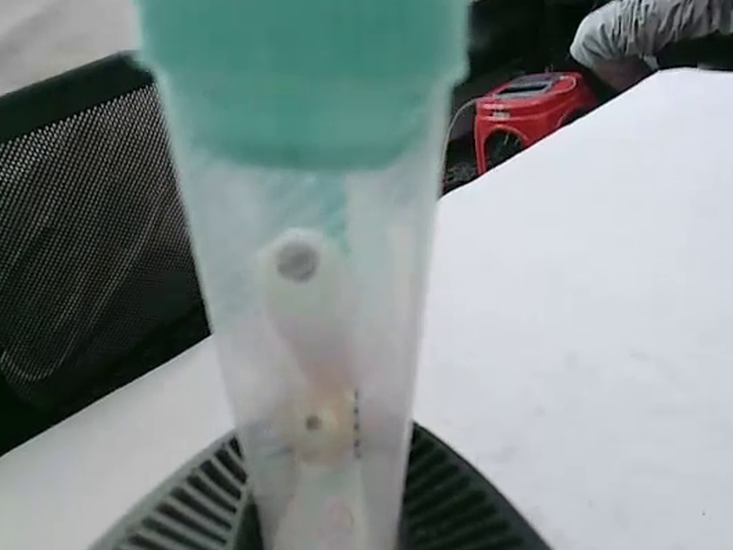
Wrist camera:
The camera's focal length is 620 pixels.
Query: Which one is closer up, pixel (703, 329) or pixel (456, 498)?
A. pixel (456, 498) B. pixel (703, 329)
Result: A
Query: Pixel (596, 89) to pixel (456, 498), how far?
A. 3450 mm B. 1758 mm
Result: B
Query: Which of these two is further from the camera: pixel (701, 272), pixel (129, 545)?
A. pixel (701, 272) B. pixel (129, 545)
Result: A
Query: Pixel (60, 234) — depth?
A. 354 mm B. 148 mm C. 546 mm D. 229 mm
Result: C
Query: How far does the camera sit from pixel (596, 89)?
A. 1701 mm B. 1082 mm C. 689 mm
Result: A
